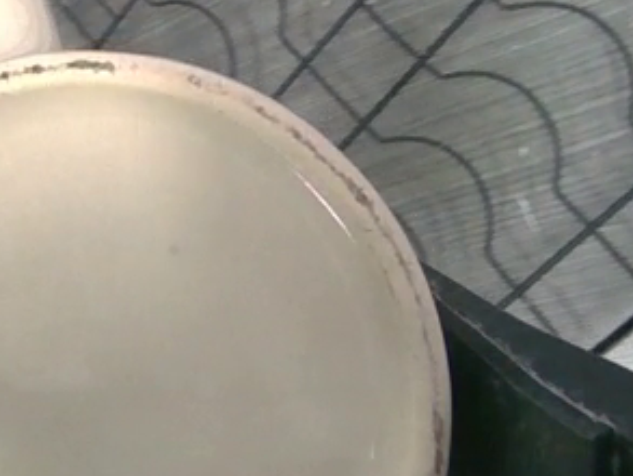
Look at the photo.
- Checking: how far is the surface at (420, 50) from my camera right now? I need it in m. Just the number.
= 0.405
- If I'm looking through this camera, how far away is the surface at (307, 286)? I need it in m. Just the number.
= 0.099
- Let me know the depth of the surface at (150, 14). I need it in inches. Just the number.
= 17.9
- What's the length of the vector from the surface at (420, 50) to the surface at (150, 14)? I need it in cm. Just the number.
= 13.8
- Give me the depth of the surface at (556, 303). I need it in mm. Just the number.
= 394
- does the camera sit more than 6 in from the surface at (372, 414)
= No
